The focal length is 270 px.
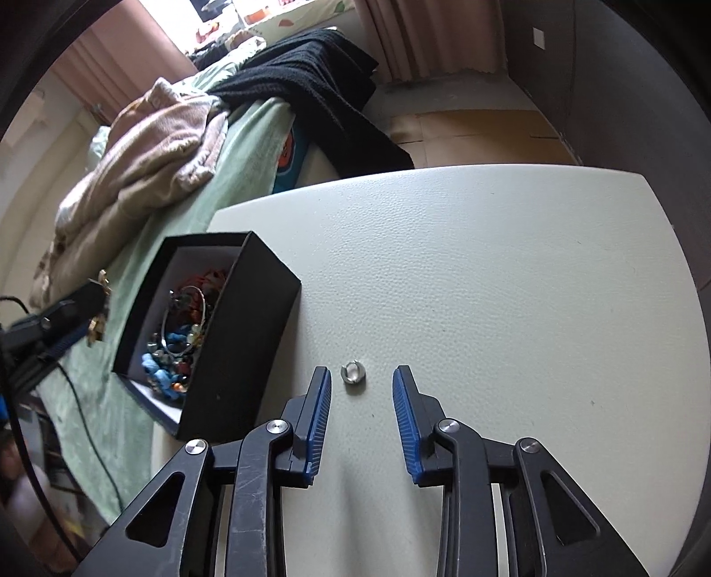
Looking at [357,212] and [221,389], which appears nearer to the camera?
[221,389]

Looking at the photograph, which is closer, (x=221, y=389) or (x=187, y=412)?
(x=187, y=412)

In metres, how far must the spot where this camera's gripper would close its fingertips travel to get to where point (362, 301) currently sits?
0.048

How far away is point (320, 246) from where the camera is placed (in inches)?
7.20

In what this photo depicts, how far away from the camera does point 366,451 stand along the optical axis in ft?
0.403

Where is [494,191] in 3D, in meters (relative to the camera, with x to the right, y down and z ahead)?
(0.091, -0.077, 0.157)

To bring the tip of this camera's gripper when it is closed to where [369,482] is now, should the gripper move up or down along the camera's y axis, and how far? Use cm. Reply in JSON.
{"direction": "down", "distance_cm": 5.1}

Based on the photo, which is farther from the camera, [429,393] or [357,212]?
[357,212]

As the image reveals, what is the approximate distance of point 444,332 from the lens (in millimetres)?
135

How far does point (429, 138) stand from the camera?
819mm

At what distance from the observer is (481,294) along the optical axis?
0.136 meters

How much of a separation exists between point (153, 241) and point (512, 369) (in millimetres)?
412

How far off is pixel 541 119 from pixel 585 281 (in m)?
1.101

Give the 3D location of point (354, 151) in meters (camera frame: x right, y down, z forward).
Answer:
(-0.012, -0.377, 0.594)

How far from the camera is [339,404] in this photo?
137 mm

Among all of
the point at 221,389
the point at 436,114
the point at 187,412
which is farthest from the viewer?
the point at 436,114

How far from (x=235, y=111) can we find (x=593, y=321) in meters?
0.609

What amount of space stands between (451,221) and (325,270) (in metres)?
0.086

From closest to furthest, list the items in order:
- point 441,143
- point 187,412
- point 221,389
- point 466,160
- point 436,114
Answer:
1. point 187,412
2. point 221,389
3. point 466,160
4. point 441,143
5. point 436,114

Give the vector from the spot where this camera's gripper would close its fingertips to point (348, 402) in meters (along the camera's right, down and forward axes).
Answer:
(-0.007, 0.014, 0.007)

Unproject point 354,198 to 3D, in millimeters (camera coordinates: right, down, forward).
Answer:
(-3, -79, 192)

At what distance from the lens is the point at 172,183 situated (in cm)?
28.8

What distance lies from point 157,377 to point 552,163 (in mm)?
1018

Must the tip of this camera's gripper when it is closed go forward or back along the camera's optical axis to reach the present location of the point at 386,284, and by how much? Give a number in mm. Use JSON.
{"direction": "forward", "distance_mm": 27}

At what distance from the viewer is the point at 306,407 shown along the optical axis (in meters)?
0.091

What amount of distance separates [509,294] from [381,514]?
13.1cm

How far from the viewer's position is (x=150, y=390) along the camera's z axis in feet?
0.461
